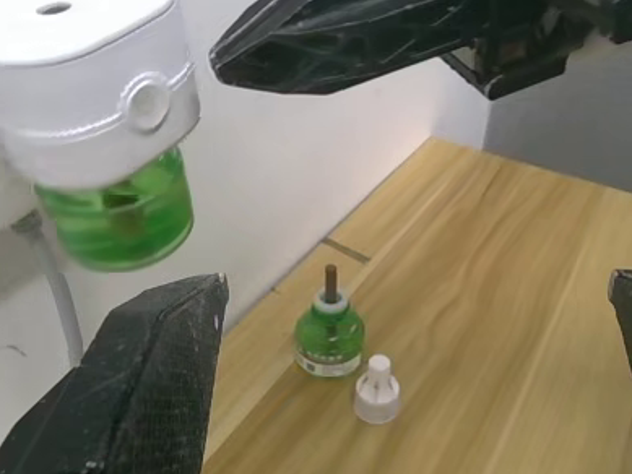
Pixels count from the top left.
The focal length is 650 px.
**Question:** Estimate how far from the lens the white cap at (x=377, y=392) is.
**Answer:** 14.8 inches

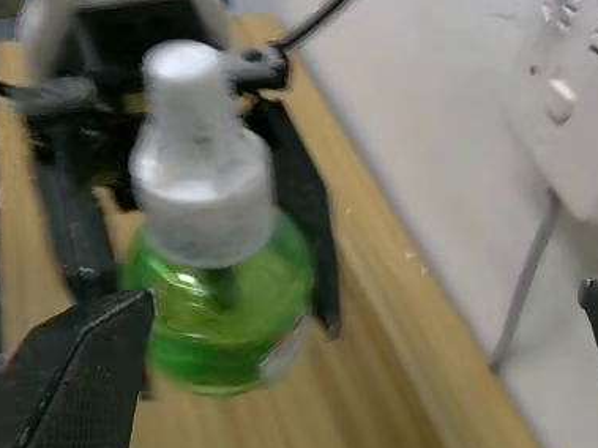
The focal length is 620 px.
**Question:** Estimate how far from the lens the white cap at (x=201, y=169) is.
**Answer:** 4.9 inches

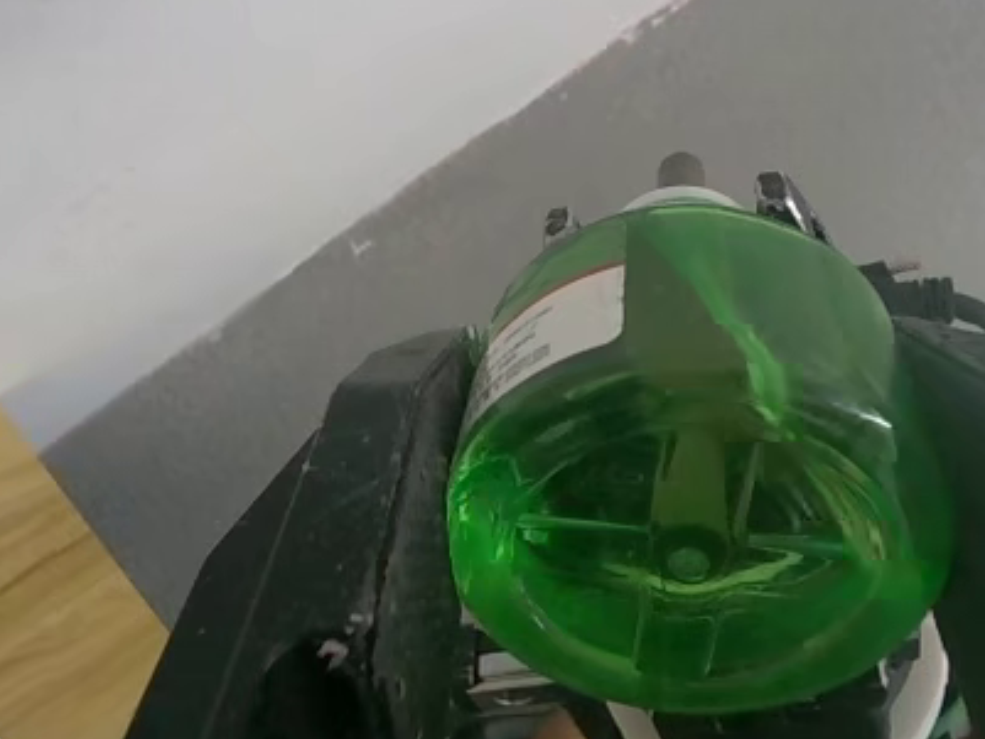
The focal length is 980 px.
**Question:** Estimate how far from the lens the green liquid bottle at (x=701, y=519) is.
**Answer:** 3.1 inches

